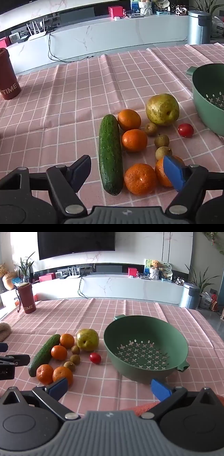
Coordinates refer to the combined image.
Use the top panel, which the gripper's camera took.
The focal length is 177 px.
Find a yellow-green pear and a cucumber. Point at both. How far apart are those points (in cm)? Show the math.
Yellow-green pear: pixel (162, 110), depth ~ 29.4 cm
Cucumber: pixel (110, 154), depth ~ 25.3 cm
Offset across the image ~ 10.7 cm
Depth offset = 29.4 - 25.3 = 4.1 cm
Total distance = sqrt(offset across the image**2 + depth offset**2) = sqrt(10.7**2 + 4.1**2) = 11.5 cm
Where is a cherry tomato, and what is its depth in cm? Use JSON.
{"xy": [185, 130], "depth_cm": 29.8}
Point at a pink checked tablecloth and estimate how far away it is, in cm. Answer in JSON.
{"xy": [69, 100], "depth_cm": 42.4}
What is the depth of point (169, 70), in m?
0.489
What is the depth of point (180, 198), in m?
0.067
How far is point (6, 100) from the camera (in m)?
0.462
